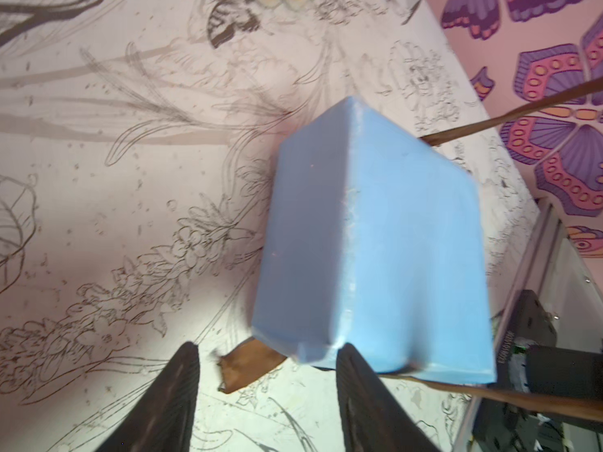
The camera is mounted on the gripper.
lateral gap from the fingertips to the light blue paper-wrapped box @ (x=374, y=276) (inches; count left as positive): -1.9
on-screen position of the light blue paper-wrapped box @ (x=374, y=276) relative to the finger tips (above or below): above
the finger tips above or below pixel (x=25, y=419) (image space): above
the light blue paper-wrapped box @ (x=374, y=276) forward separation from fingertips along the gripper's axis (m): 0.035
